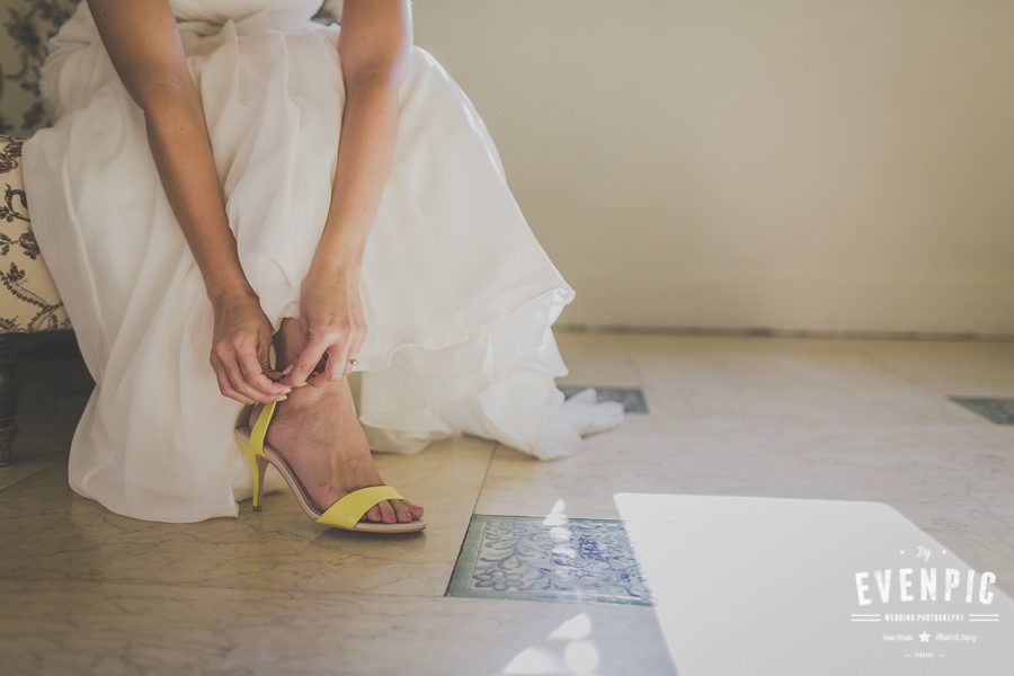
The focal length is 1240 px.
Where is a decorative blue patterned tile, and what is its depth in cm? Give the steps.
Position in the image: (549, 561)
Opposite edges: (459, 557), (639, 568)
Size in the image = √((639 − 459)² + (568 − 557)²) = 180 px
Real size ≈ 18.0 cm
Depth = focal length × real size / size in the image = 1240 × 18.0 / 180 = 124.0 cm
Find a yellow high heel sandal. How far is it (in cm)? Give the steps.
Position in the image: (335, 512)
Opposite edges: (236, 435), (420, 530)
Size in the image = √((420 − 236)² + (530 − 435)²) = 207 px
Real size ≈ 21.8 cm
Depth = focal length × real size / size in the image = 1240 × 21.8 / 207 = 130.6 cm
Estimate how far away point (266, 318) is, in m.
1.309
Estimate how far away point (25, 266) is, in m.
1.473
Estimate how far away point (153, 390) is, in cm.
134.6
